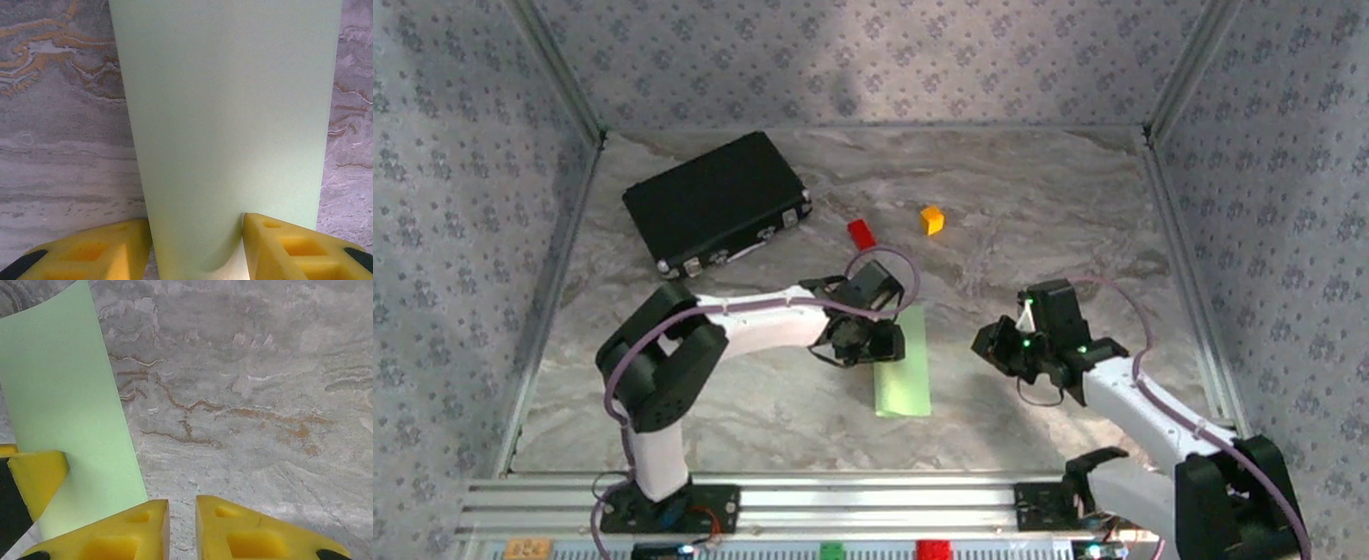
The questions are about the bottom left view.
The sideways correction needed to align the end effector with the strip seen at (59, 383) is 7 centimetres left.
The strip seen at (59, 383) appears at a camera distance of 21 centimetres.
